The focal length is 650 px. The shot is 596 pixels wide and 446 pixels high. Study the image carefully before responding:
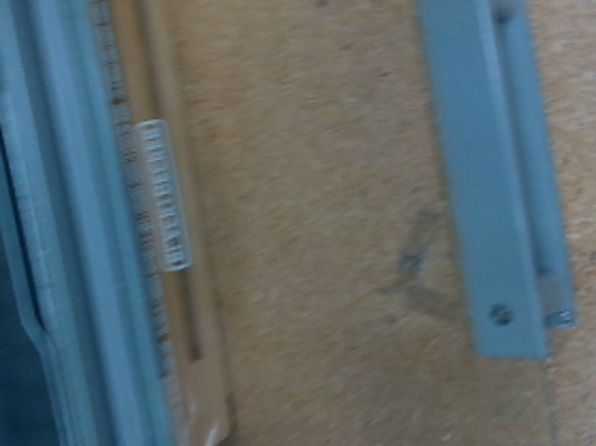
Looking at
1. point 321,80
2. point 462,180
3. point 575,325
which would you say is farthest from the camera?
point 321,80

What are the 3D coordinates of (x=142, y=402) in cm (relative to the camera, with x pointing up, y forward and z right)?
(-7.3, 27.3, -6.4)

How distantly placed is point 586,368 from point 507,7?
0.138 m

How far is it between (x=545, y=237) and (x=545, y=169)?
24 mm

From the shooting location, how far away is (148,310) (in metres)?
0.270

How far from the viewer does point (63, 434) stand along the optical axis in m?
0.272

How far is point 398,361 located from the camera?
287 millimetres

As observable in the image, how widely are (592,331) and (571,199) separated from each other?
51 millimetres

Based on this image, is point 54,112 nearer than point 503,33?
No

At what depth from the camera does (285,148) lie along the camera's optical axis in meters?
0.301

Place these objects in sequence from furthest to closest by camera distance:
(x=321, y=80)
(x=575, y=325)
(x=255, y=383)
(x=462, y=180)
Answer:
(x=255, y=383) → (x=321, y=80) → (x=575, y=325) → (x=462, y=180)

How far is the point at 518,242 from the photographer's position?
19.4 centimetres

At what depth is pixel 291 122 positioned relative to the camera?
0.976ft

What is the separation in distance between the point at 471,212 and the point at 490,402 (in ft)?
0.351

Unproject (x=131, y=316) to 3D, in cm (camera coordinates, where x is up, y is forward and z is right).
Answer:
(-3.8, 27.0, -6.8)

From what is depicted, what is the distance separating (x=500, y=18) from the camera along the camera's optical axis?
21.6cm

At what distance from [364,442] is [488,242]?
143 mm

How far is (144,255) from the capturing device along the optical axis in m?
0.267

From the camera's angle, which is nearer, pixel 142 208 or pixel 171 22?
pixel 142 208

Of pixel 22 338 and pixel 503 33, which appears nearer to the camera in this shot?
pixel 503 33

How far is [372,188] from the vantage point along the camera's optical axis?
28.2 centimetres

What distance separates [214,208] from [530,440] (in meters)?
0.177

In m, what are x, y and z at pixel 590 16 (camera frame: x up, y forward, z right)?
(0.074, 0.230, 0.105)
